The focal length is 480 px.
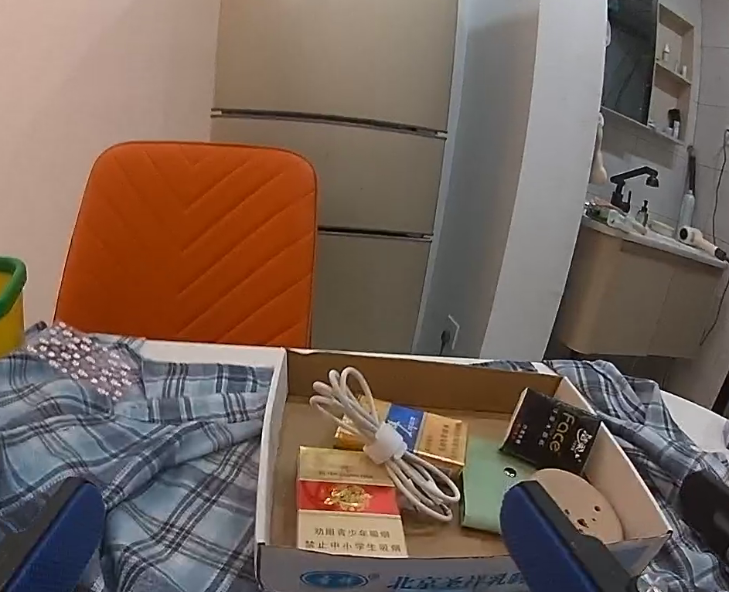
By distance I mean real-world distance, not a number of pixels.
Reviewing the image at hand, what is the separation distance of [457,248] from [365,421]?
133.1cm

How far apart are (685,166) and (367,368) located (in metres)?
2.138

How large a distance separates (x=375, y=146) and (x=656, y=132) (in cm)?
138.4

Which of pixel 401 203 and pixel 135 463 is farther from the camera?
pixel 401 203

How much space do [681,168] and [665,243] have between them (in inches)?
28.82

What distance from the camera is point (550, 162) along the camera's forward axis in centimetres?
117.2

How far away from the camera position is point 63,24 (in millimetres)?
1107

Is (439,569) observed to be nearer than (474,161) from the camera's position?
Yes

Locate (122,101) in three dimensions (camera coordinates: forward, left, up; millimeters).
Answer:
(1255, 724, 629)

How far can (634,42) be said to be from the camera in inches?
57.33

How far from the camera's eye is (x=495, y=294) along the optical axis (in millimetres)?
1280

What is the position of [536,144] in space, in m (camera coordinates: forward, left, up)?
(1.147, -0.455, 0.400)

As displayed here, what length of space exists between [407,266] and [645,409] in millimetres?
748

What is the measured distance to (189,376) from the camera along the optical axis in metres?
0.354

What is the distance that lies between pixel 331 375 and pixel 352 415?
25 millimetres

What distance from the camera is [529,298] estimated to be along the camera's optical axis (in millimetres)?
1302

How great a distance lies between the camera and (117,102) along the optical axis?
49.27 inches

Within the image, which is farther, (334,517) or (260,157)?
(260,157)

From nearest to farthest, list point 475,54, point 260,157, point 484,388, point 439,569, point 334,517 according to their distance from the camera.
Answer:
point 439,569
point 334,517
point 484,388
point 260,157
point 475,54

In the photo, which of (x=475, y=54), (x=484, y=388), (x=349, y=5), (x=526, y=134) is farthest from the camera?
(x=475, y=54)

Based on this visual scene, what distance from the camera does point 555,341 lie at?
4.917 ft

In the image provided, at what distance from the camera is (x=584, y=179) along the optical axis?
1.210 metres

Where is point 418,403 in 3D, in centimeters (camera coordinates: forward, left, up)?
(36.4, -4.3, -8.3)
